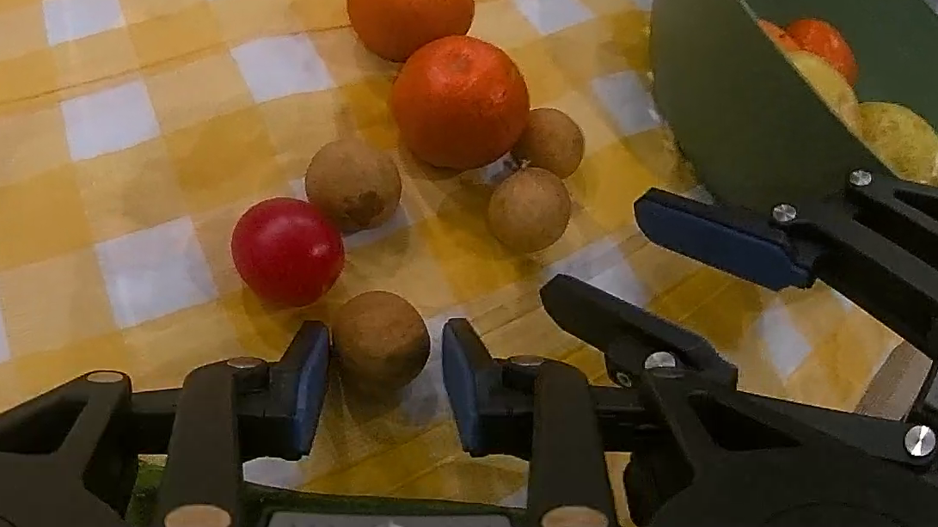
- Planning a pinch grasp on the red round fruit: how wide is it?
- 3.1 cm
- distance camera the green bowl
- 18.9 cm
